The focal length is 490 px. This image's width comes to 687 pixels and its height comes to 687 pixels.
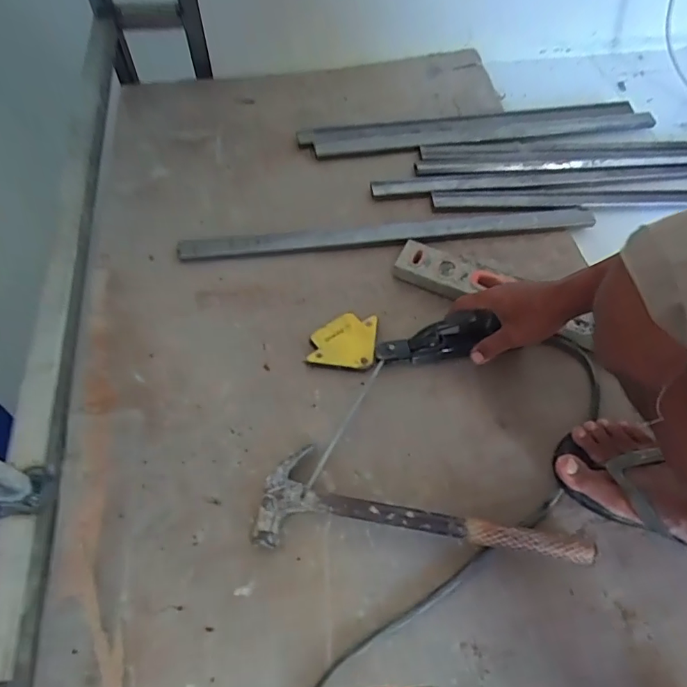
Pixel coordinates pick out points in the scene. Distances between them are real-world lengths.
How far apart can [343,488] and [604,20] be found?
1106mm

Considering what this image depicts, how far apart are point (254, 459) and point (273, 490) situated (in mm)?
55

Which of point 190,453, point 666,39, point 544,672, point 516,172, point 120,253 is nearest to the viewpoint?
point 544,672

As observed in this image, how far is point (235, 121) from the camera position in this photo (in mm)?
888

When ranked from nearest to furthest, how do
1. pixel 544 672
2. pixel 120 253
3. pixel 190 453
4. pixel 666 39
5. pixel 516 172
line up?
pixel 544 672, pixel 190 453, pixel 120 253, pixel 516 172, pixel 666 39

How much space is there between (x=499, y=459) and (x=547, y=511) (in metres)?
0.075

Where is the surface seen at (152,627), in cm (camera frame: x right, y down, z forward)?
(-18.3, 27.2, 46.7)

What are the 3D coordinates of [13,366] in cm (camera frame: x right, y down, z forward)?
(-95.8, 6.6, 141.3)

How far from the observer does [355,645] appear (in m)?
0.468

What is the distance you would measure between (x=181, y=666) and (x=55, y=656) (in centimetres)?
11.6

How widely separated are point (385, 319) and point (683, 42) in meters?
0.983

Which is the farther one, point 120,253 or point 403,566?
point 120,253

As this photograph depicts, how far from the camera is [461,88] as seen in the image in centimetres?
95.1

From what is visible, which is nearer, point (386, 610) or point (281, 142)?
point (386, 610)

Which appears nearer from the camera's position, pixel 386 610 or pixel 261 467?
pixel 386 610

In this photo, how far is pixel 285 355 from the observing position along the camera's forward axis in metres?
0.634

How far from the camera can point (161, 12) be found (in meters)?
0.855

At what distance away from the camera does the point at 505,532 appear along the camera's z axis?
50.0 cm

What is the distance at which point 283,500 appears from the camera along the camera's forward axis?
0.516 meters

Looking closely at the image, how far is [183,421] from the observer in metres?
0.580

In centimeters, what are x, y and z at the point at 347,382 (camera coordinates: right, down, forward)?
(0.5, 5.0, 61.6)

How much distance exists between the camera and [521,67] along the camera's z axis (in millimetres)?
1002

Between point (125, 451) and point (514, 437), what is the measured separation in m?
0.460
